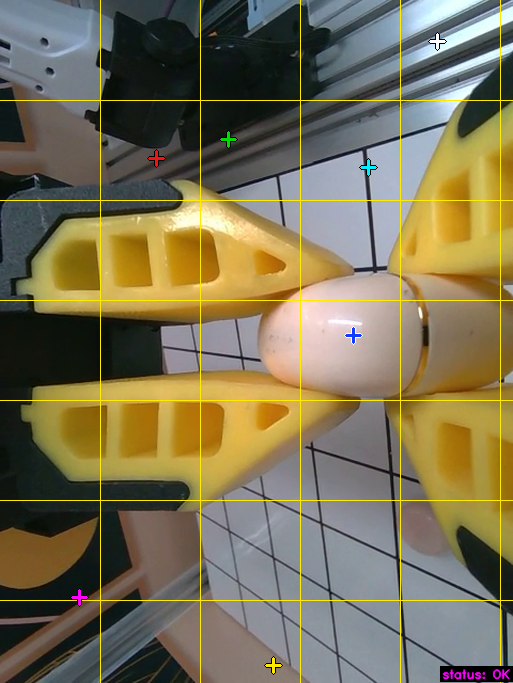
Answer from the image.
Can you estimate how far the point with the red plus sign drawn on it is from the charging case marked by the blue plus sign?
Between the charging case marked by the blue plus sign and the point with the red plus sign drawn on it, the distance is 57 cm.

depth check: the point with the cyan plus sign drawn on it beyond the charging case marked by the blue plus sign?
yes

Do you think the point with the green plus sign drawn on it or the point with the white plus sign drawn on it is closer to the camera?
Comparing the point with the green plus sign drawn on it with the point with the white plus sign drawn on it, the nearer to the camera is the point with the white plus sign drawn on it.

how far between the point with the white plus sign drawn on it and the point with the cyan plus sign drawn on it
As the crow flies, the point with the white plus sign drawn on it to the point with the cyan plus sign drawn on it is 9 cm.

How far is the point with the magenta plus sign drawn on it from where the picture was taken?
The depth of the point with the magenta plus sign drawn on it is 68 cm.

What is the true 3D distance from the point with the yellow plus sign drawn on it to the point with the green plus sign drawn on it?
In the real scene, the point with the yellow plus sign drawn on it and the point with the green plus sign drawn on it are separated by 75 cm, point to point.

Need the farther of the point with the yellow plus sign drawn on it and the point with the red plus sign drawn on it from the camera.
Of the pair the point with the yellow plus sign drawn on it and the point with the red plus sign drawn on it, the one farther out is the point with the yellow plus sign drawn on it.

